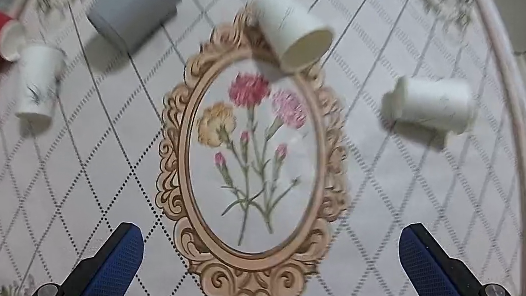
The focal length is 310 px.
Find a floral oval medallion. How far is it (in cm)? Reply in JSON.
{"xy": [252, 171], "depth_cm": 33.4}
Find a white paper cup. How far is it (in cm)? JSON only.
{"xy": [297, 36], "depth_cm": 30.9}
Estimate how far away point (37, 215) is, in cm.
29.4
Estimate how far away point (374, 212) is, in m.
0.332
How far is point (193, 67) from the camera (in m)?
0.361
